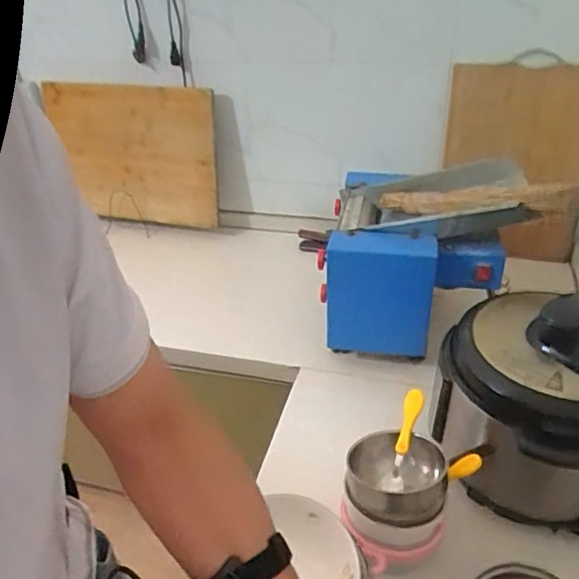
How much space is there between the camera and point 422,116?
1.240 meters

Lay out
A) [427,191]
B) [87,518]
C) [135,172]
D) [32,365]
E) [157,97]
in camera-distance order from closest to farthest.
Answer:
[32,365] < [87,518] < [427,191] < [157,97] < [135,172]

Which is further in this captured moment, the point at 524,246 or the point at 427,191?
the point at 524,246

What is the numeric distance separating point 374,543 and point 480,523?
17.3cm

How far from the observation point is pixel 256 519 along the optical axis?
16.46 inches

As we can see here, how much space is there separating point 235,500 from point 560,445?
1.352 ft

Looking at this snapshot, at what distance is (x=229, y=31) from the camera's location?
1.245 meters

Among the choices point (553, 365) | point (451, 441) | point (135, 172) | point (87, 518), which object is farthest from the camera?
point (135, 172)

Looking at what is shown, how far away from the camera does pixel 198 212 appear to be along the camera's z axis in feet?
4.780

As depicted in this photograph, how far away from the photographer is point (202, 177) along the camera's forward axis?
1393 millimetres

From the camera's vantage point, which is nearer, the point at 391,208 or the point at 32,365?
the point at 32,365

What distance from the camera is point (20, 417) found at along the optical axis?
29.6 cm

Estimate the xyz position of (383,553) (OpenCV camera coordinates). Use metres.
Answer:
(0.118, 0.331, 0.669)

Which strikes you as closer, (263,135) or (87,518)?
(87,518)

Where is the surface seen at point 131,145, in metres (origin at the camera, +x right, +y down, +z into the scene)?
(-0.407, -0.371, 1.379)

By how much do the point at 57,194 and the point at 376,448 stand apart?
0.511 metres

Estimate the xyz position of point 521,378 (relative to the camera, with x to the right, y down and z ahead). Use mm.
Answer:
(284, 110, 656)

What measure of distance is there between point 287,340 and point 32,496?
1.080 meters

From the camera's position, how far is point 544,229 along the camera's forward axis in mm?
1350

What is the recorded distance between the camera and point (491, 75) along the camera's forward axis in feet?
3.595

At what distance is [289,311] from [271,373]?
33.6 cm

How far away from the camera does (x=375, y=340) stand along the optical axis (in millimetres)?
1004

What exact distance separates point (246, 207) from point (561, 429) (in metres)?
1.017
